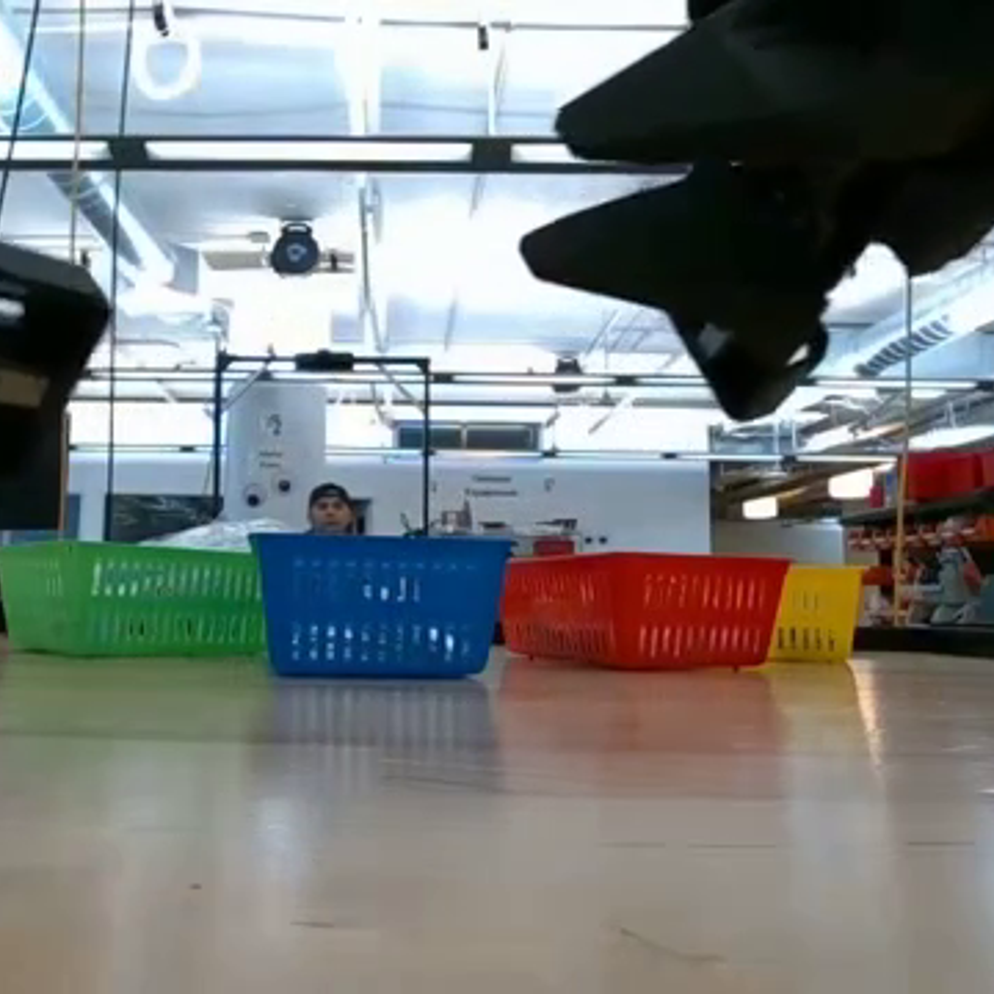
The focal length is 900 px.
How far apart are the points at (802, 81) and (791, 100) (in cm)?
0.5
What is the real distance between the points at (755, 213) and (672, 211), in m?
0.02
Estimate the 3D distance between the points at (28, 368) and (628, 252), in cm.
14.1
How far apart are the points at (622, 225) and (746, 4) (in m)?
0.05
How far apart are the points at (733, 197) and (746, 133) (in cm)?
6.5
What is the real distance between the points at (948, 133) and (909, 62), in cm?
1.6
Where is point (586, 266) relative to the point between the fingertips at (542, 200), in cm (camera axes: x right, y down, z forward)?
1.3, 1.1, 1.4
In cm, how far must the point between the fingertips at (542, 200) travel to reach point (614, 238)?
2.9
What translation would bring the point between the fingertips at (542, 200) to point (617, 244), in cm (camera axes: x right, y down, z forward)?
2.1, 0.4, 2.0
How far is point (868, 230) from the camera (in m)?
0.22
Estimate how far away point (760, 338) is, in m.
0.23
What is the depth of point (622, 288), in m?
0.21
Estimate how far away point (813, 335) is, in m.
0.26
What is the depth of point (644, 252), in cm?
21.7
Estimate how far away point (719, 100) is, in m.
0.17
